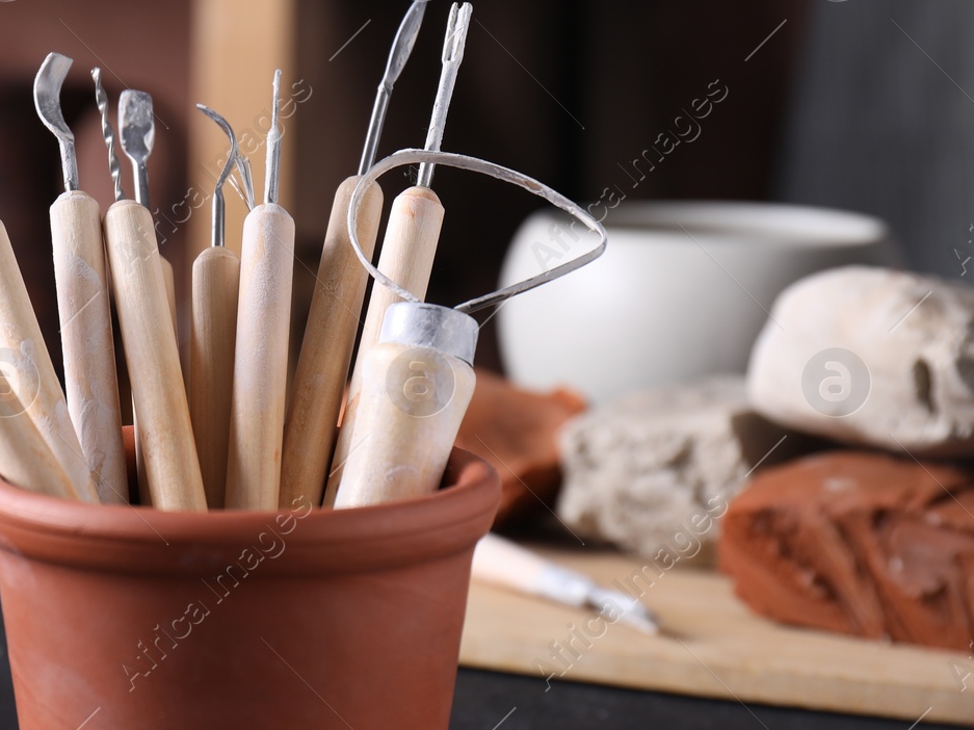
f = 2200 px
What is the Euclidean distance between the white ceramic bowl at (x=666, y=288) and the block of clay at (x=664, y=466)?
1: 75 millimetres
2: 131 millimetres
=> 1
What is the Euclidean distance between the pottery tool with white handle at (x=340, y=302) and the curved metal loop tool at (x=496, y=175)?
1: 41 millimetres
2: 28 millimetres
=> 1
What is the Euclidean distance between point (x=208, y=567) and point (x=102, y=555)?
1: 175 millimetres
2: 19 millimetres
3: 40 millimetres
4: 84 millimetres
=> 2
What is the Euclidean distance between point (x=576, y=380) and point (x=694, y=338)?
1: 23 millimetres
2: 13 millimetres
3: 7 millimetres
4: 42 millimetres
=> 4
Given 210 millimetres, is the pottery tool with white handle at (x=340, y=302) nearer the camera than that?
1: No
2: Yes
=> 1
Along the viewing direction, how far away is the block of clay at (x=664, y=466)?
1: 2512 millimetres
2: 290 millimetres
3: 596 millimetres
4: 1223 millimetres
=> 3
